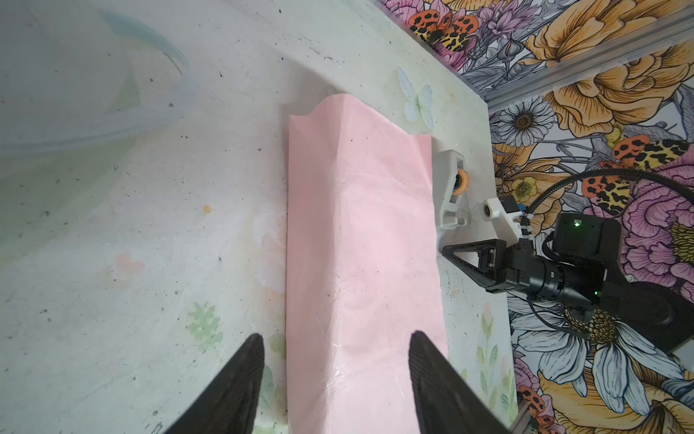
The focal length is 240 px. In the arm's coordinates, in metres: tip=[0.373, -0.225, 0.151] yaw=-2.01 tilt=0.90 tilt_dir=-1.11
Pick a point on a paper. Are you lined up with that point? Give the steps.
Paper: pixel (360, 243)
Where the gripper would land if lowered vertically: (230, 303)
Offset right in the image: about 0.070 m
Offset up in the image: about 0.044 m
Image right, in the arm's axes = (cos(yaw), sin(yaw)) = (cos(-2.01), sin(-2.01)) = (-0.425, -0.905)
Image up, in the arm's axes = (-sin(yaw), cos(yaw)) = (0.905, -0.425)
Move = offset right * image right + offset up * image up = 0.070 * (-0.425, -0.905) + 0.044 * (0.905, -0.425) = (0.010, -0.082) m
Goal = tip + move = (0.373, -0.225) + (0.010, -0.082) = (0.383, -0.307) m
Distance to move = sqrt(0.010^2 + (-0.082)^2) = 0.083 m
Lined up (within 0.02 m)? 0.083 >= 0.02, so no
